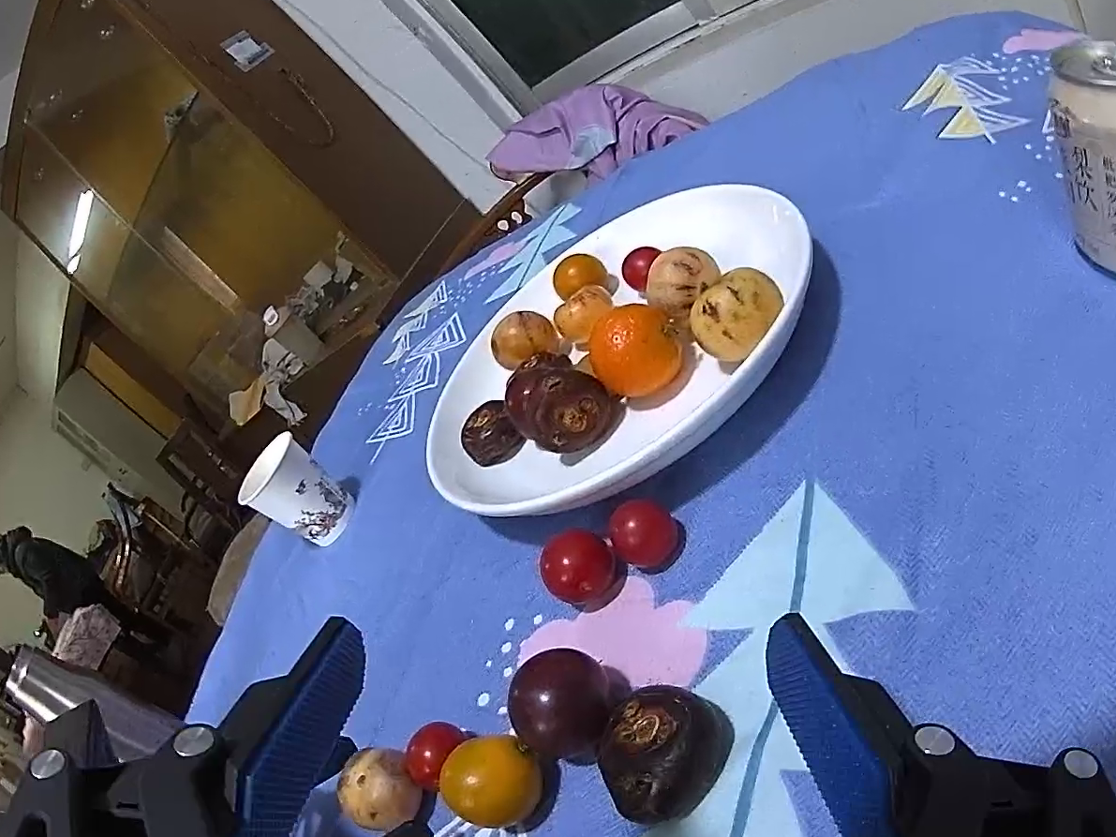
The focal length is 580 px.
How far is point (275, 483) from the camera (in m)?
0.410
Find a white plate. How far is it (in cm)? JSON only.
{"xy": [749, 228], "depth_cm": 30.7}
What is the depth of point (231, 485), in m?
1.830
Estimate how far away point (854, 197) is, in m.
0.295
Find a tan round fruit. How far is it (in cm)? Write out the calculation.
Location: (738, 308)
Edge pixels: (708, 288), (764, 337)
Apparent span = sqrt((764 - 708)^2 + (337 - 288)^2) = 74 px
Real span ≈ 3.1 cm
Depth = focal length * real span / apparent span = 580 * 3.1 / 74 = 24.3 cm
